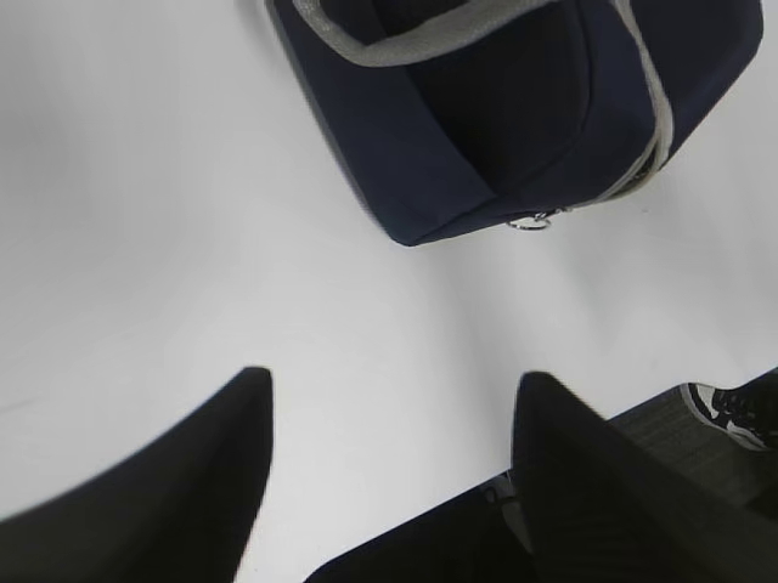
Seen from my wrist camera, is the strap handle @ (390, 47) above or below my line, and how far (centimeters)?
7.0 cm up.
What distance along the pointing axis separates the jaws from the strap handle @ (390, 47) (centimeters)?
17.4 cm.
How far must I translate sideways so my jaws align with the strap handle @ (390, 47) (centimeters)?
0.3 cm left.
